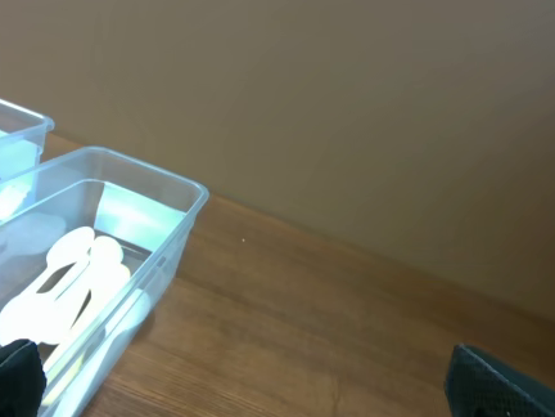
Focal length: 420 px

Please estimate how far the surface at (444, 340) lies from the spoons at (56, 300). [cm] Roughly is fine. 41 cm
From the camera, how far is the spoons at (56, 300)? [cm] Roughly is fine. 32 cm
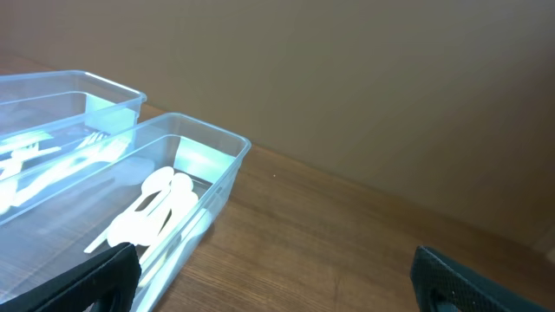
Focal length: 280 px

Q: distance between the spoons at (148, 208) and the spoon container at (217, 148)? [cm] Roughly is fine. 12 cm
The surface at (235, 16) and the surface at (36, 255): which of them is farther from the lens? The surface at (235, 16)
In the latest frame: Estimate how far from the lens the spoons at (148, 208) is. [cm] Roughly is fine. 34 cm
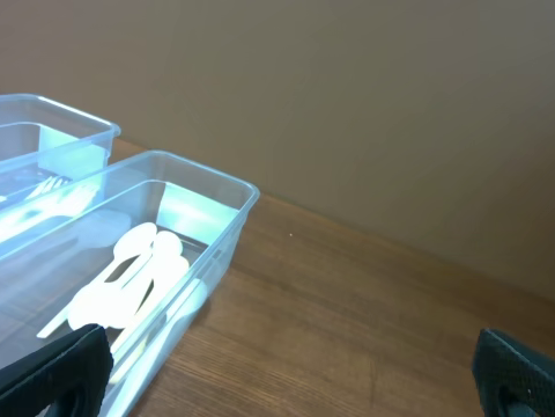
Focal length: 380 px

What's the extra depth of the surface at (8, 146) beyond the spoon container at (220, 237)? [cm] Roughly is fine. 14 cm
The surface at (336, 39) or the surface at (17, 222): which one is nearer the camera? The surface at (17, 222)
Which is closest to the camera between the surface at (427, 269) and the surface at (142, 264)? The surface at (142, 264)
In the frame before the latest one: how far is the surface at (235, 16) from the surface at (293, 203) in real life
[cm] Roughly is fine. 37 cm
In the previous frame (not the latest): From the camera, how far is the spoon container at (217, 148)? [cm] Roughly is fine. 41 cm
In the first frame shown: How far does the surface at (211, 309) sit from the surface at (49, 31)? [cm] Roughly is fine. 48 cm
